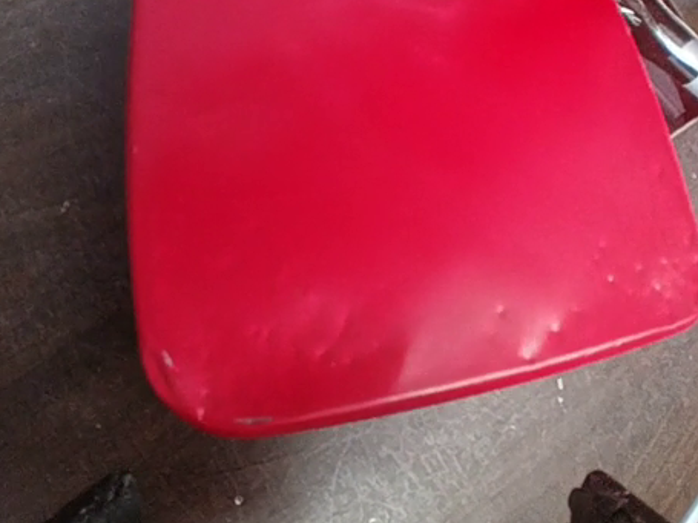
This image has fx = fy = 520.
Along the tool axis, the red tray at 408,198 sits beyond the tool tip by 5.4 centimetres.
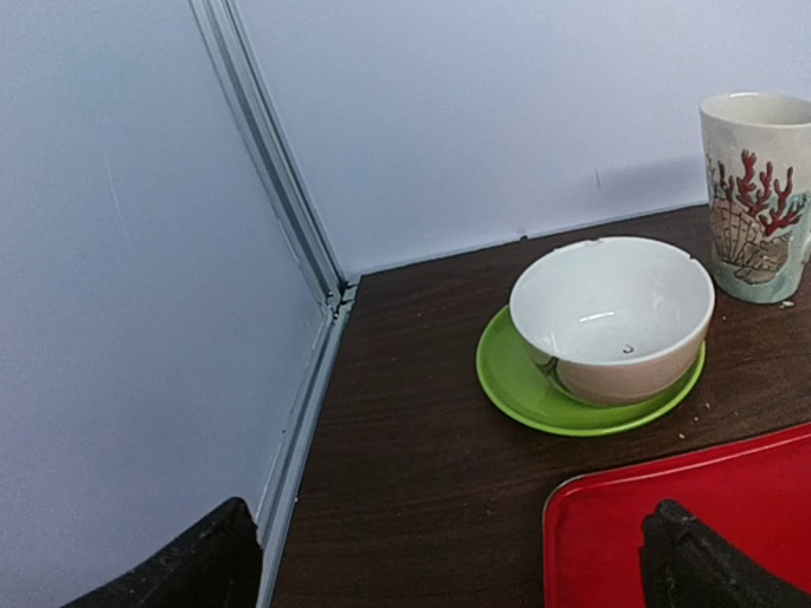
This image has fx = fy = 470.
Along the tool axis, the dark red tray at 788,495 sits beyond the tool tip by 5.8 centimetres.
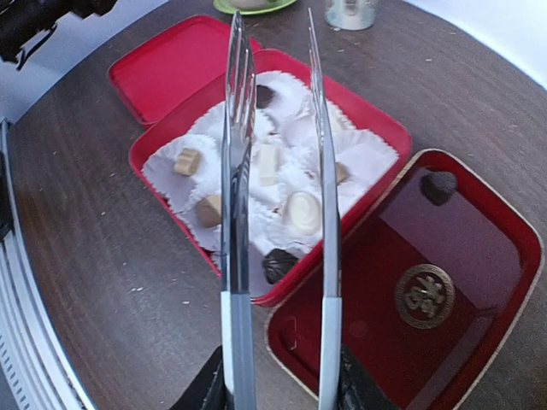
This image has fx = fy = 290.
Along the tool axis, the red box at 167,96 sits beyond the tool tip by 30.3 centimetres.
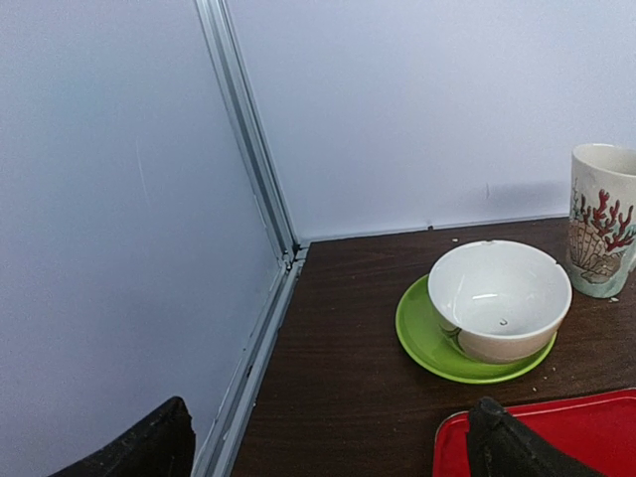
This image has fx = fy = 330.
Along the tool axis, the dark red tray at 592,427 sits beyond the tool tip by 3.8 centimetres.
